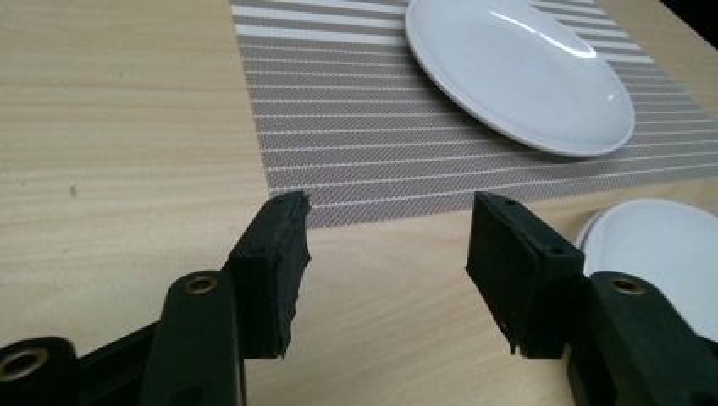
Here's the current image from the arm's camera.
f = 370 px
closer: the surface at (168, 198) or the surface at (317, 115): The surface at (168, 198)
the surface at (525, 362) distance to camera: 180 millimetres
estimated depth of the surface at (441, 102): 271 millimetres
camera depth of the surface at (683, 254): 237 millimetres
the surface at (134, 85) range from camera: 205 millimetres
range to the surface at (602, 141): 275 millimetres
the surface at (525, 362) / the surface at (317, 115) distance: 179 millimetres
